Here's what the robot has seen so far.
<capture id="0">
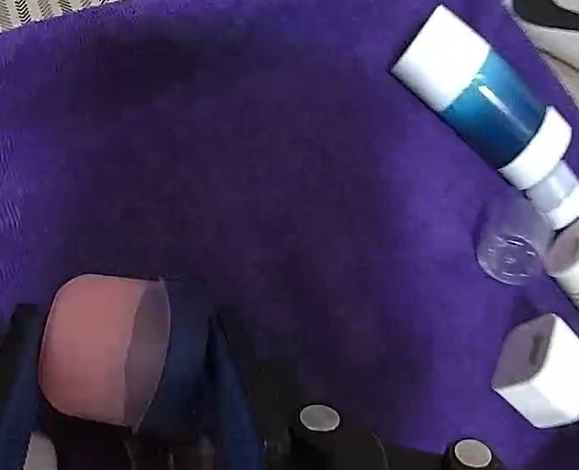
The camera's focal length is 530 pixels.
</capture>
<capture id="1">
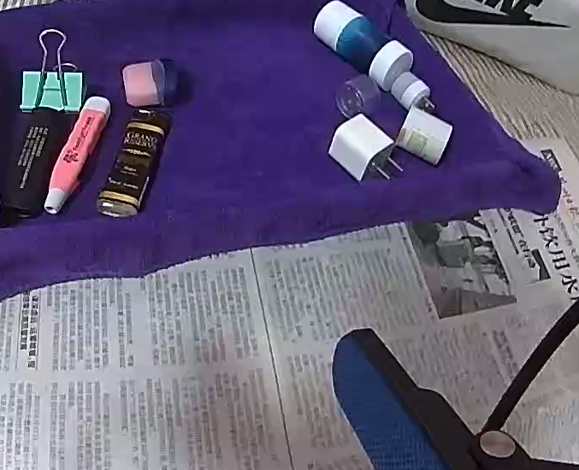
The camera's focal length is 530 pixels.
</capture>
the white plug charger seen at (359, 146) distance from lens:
307 mm
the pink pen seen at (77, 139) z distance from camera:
284 mm
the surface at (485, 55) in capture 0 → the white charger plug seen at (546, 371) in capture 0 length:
114 mm
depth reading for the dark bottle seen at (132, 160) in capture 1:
285 mm
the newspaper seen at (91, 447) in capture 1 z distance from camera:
205 mm
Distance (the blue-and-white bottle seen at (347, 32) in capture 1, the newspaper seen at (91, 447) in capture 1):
319 mm
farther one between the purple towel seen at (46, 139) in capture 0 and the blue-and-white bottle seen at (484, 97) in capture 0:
the blue-and-white bottle
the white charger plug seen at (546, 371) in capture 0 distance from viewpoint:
156 mm
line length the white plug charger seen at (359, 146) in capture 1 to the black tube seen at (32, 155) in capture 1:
192 mm
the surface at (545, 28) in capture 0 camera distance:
261 mm
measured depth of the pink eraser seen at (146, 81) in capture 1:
314 mm
